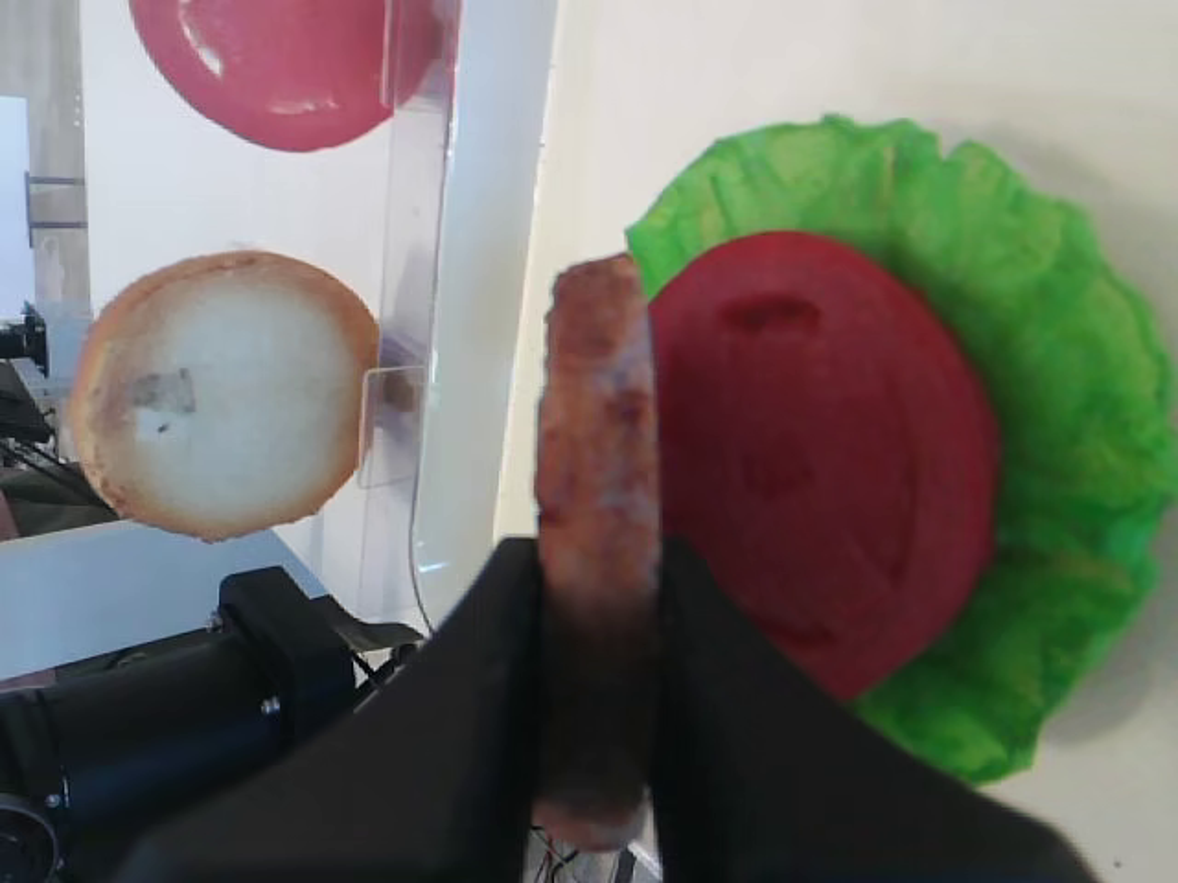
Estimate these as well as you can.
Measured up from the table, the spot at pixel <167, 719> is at 0.06 m.
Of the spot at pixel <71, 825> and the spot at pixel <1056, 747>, the spot at pixel <71, 825> is higher.
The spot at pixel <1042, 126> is 0.00 m above the table.
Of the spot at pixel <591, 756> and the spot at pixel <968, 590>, the spot at pixel <968, 590> is lower.
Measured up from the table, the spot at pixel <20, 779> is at 0.12 m.
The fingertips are 0.08 m off the table.
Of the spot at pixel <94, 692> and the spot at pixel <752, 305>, the spot at pixel <752, 305> is lower.
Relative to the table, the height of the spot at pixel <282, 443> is 0.04 m.
